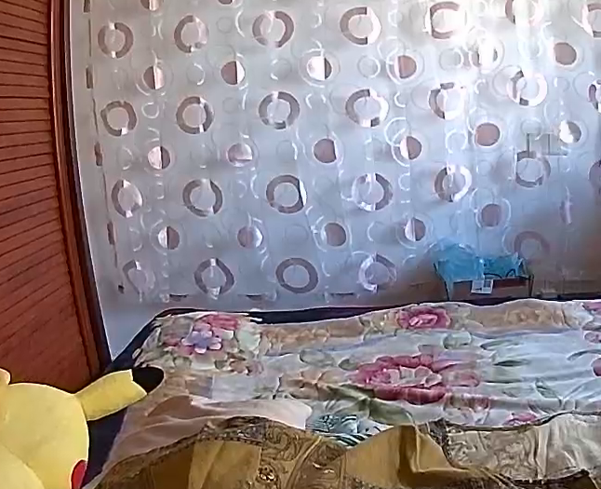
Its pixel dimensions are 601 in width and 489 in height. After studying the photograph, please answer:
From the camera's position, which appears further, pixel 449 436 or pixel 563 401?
pixel 563 401

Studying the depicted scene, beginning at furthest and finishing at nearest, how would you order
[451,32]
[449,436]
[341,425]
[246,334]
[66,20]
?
[451,32] > [246,334] > [66,20] > [341,425] > [449,436]

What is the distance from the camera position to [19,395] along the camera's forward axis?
71.1 cm

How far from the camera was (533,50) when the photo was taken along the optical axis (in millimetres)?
1951

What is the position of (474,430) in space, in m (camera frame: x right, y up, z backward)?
(0.137, -0.147, -0.427)

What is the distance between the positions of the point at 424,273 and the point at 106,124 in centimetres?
136.8

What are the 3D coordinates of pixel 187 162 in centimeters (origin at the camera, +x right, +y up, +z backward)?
(-43.0, 31.6, -214.4)

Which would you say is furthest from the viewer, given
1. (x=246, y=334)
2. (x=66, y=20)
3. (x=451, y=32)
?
(x=451, y=32)

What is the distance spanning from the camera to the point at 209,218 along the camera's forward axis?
2175 millimetres

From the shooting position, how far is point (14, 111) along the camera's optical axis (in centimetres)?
104.0

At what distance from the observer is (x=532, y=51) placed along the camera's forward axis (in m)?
1.953

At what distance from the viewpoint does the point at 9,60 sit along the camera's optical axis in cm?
100.7

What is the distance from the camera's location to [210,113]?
2102 millimetres

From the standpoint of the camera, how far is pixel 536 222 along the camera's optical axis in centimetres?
206.6

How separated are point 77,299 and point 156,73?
112.5 centimetres

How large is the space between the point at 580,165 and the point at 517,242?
0.393 meters

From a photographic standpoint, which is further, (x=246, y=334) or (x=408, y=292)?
(x=408, y=292)

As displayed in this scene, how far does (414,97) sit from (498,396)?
1.327 m

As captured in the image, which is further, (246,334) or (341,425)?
(246,334)

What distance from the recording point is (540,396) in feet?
3.230

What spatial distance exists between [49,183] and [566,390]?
3.805ft

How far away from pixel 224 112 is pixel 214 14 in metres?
0.384

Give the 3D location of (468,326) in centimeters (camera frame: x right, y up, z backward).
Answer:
(41.2, -19.8, -136.4)
